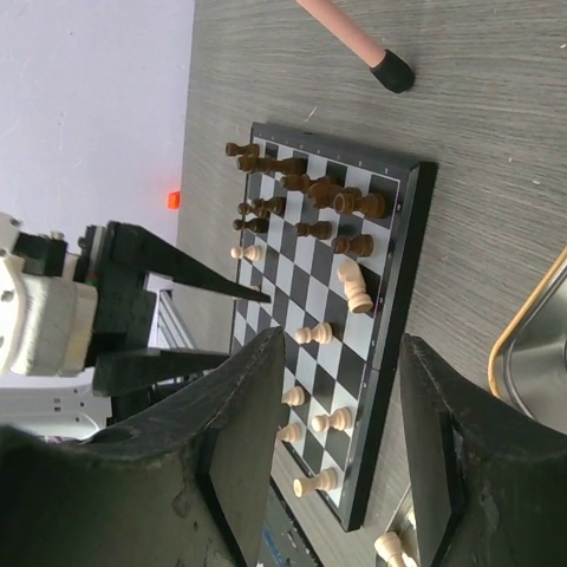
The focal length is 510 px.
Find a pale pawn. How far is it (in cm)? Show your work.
Pixel: (323, 481)
Edge pixels: (293, 488), (337, 477)
Apparent span = √((337 - 293)² + (488 - 477)²) = 45 px
Real span ≈ 3.5 cm
Distance from the camera = focal length · real span / apparent span = 510 · 3.5 / 45 = 39.7 cm
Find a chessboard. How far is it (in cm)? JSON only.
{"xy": [340, 371], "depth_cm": 39.1}
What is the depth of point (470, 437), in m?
0.072
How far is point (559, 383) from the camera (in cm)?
23.8
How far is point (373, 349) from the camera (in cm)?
35.5
